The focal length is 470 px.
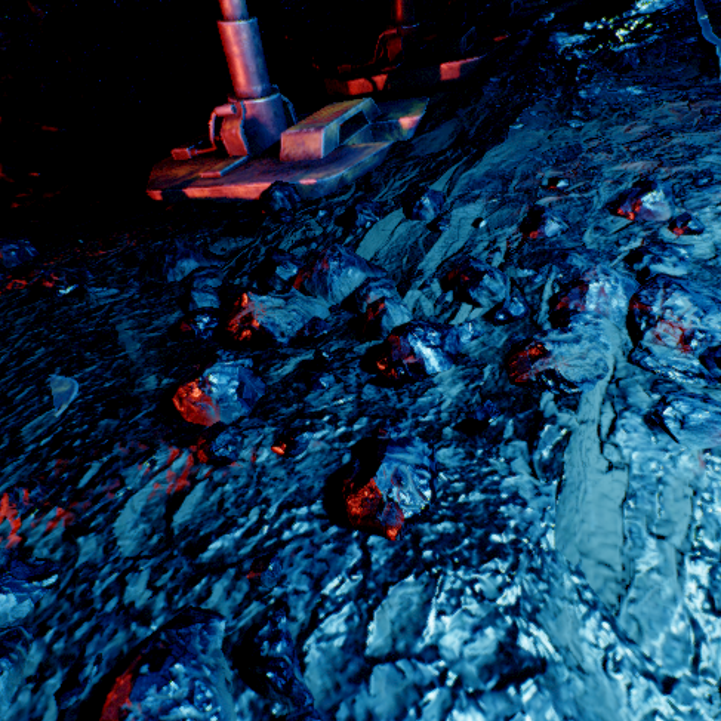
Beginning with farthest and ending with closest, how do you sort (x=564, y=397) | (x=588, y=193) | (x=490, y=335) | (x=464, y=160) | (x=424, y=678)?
1. (x=464, y=160)
2. (x=588, y=193)
3. (x=490, y=335)
4. (x=564, y=397)
5. (x=424, y=678)

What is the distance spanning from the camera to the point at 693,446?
1040mm

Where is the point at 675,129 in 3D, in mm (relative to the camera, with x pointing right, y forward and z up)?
(1791, 2474, 1313)

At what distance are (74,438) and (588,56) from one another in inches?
208

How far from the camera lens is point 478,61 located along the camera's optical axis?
455 centimetres

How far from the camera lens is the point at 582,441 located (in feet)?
3.66

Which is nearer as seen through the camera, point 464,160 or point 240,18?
point 464,160

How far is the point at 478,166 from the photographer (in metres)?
2.63

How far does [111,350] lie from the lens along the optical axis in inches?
72.4

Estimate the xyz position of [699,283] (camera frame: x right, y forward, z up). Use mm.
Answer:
(1092, 1422, 249)

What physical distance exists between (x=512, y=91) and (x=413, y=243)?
2.75 meters

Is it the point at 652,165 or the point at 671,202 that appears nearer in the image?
the point at 671,202

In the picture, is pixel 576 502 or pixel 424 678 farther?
pixel 576 502

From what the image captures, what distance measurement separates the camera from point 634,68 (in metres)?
3.62

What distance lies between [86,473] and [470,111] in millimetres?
3662

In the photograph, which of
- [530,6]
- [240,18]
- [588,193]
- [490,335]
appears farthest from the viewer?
[530,6]

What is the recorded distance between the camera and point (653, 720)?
0.72 m

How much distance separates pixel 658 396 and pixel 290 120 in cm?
358

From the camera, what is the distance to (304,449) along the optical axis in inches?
49.3

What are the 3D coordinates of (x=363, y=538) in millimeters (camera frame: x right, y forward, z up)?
(11, 1008, -366)

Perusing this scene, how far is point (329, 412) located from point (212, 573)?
1.62ft

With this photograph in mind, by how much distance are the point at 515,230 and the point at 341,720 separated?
1.85 metres

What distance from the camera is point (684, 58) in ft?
11.4
